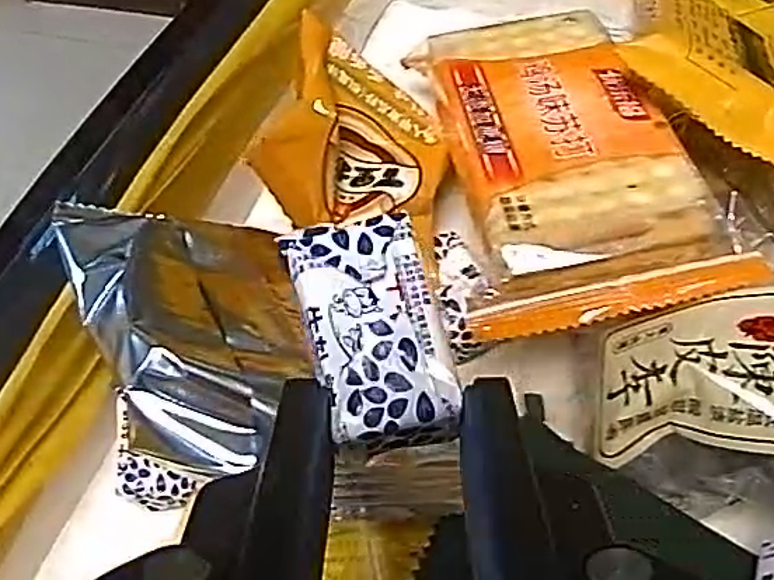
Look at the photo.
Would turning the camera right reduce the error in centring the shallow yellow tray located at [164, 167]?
No.
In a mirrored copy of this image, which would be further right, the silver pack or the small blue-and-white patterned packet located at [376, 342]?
The silver pack.
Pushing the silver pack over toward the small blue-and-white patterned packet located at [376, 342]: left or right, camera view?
Right.
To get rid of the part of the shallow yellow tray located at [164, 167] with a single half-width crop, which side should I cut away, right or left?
Left.
